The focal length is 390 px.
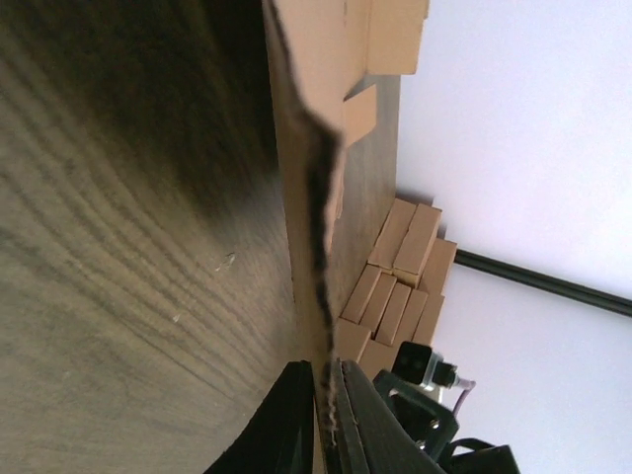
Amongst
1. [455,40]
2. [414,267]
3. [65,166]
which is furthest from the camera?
[414,267]

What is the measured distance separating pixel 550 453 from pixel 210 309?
0.81 meters

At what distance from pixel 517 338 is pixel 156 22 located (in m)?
0.95

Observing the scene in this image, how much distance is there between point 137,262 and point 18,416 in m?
0.09

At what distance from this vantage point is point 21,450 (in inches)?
7.04

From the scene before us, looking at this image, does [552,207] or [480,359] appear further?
[480,359]

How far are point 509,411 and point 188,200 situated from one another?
85.0cm

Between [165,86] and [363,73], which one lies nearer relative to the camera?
[165,86]

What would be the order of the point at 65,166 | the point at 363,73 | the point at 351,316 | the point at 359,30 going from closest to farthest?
1. the point at 65,166
2. the point at 359,30
3. the point at 363,73
4. the point at 351,316

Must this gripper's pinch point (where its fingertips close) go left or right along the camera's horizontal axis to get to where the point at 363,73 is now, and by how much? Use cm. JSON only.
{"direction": "right", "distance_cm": 5.2}

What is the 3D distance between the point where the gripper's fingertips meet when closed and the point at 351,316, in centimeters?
63.0

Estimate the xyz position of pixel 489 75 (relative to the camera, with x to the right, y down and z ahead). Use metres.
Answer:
(0.259, -0.252, 0.587)

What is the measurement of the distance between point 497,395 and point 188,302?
0.80m

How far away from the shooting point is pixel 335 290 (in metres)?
0.63

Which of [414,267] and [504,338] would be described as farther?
[504,338]

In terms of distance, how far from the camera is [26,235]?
0.15 metres

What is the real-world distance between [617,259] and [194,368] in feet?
2.86

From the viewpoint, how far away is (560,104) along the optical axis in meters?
0.58

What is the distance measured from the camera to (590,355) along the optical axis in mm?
855

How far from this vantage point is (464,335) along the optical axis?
2.995 ft

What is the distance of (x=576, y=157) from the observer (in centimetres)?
64.0

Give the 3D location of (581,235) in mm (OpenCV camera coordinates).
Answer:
(531, -10, 779)

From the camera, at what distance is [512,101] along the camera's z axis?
606mm

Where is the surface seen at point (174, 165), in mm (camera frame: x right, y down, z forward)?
(-81, -42, 215)

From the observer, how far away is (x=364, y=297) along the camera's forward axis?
29.09 inches

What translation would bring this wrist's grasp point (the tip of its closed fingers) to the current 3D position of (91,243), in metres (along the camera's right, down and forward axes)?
(-0.108, -0.033, 0.085)

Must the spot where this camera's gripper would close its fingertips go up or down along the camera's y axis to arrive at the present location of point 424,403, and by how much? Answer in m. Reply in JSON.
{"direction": "down", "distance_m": 0.099}
